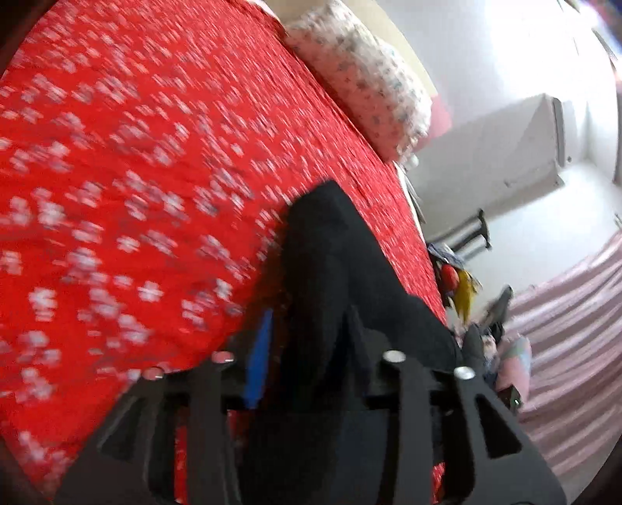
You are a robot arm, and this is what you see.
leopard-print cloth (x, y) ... not found
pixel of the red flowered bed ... (117, 175)
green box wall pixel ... not in frame
